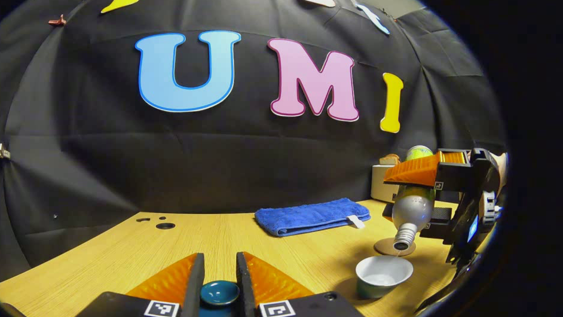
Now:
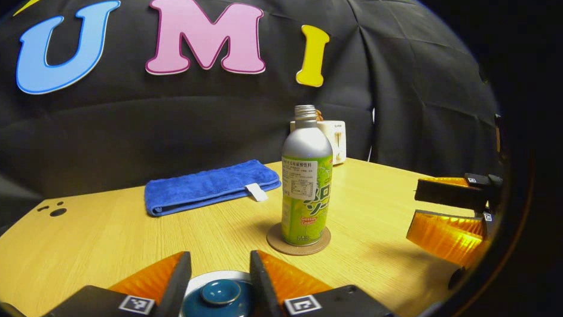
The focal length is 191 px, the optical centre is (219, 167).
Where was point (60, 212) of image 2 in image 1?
[167, 225]
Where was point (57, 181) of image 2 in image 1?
[158, 197]
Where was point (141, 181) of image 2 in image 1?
[243, 209]
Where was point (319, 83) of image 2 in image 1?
[397, 129]
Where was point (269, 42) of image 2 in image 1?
[359, 90]
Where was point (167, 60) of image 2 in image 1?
[288, 103]
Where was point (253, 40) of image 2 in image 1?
[350, 90]
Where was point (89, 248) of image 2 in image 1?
[226, 259]
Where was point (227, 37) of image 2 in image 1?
[331, 86]
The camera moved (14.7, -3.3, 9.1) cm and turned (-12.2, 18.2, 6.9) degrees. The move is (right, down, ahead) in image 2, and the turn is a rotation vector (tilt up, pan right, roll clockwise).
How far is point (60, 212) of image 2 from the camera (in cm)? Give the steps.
In image 1: (167, 225)
Lens distortion: too large to triangulate
Depth ≈ 37.2 cm
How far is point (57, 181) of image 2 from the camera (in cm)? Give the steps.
In image 1: (158, 197)
Lens distortion: too large to triangulate
Depth ≈ 43.9 cm
